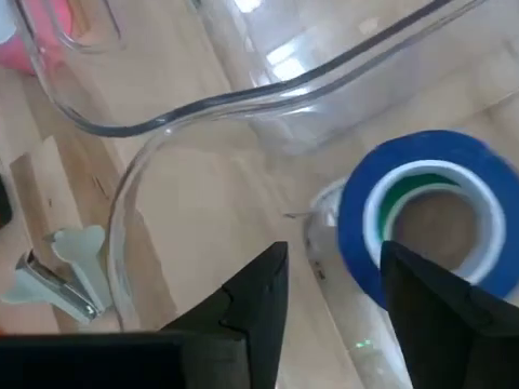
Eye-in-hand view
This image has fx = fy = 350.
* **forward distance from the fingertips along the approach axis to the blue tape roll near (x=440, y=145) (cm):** 2.0
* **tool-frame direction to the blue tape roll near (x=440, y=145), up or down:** up
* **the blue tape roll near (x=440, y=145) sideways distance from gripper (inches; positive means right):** +1.4
